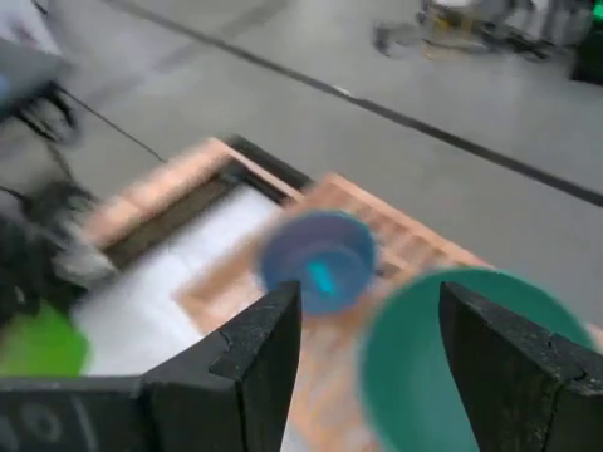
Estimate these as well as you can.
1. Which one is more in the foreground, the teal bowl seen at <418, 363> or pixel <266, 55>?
teal bowl seen at <418, 363>
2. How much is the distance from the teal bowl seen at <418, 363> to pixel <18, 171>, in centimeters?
251.7
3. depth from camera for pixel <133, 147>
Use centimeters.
227.2
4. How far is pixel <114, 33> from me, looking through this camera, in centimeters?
334.1
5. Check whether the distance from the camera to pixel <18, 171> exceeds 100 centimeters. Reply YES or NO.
YES
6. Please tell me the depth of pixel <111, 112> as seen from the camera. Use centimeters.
254.1
